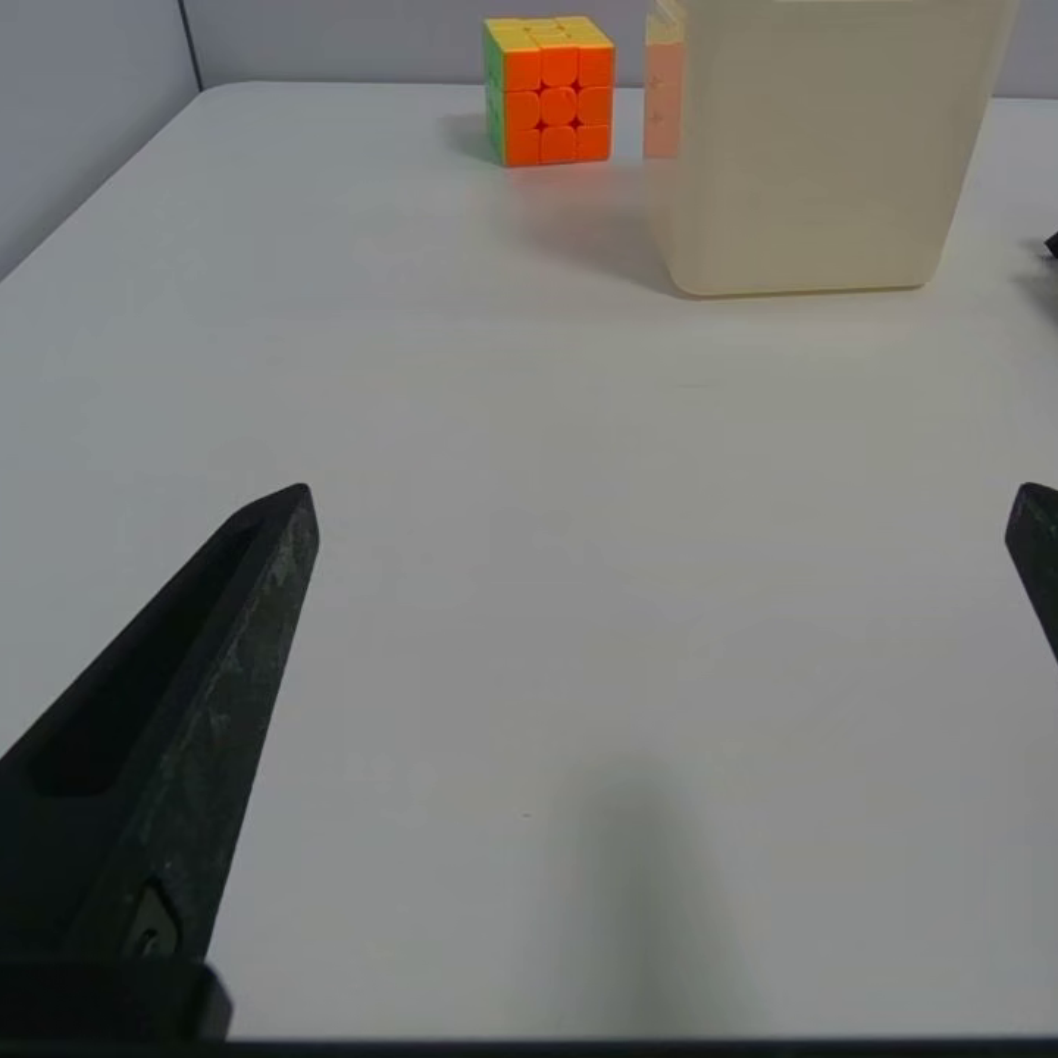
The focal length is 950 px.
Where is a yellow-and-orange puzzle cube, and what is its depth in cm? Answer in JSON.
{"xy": [547, 53], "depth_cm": 44.5}
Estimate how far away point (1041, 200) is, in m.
0.459
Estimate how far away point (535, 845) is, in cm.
20.2
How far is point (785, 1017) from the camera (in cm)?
17.6
